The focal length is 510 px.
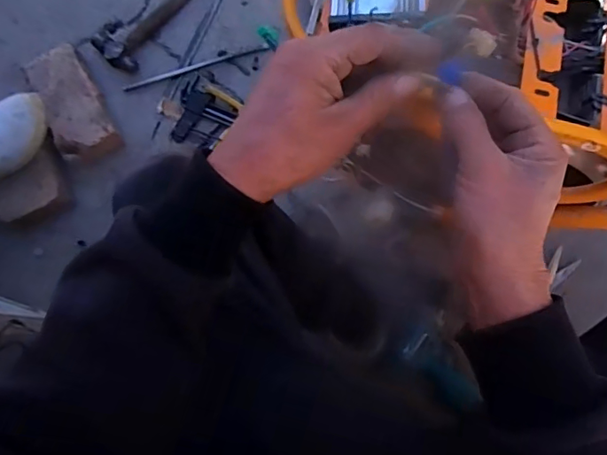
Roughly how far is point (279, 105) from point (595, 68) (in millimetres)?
286

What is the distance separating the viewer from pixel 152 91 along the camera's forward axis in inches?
39.78

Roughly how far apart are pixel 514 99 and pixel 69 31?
1.033 meters

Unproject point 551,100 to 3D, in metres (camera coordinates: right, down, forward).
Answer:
(0.196, -0.100, 0.381)

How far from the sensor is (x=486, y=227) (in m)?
0.286

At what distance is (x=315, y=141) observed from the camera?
29.5 centimetres

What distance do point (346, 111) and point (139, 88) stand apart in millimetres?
813

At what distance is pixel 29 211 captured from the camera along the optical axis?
3.082 feet

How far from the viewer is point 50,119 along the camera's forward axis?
961mm

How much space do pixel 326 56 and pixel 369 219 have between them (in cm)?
60.2

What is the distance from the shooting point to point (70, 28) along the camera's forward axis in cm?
107.4

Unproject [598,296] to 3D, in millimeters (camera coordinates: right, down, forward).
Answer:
(504, 115, 840)

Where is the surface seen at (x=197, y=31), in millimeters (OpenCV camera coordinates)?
(-210, -400, 1037)

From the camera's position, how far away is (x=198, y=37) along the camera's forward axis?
1.034m

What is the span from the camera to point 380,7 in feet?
1.169

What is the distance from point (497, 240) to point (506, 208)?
0.062 feet

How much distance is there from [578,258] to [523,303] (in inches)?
25.54

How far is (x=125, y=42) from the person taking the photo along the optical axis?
1.032m
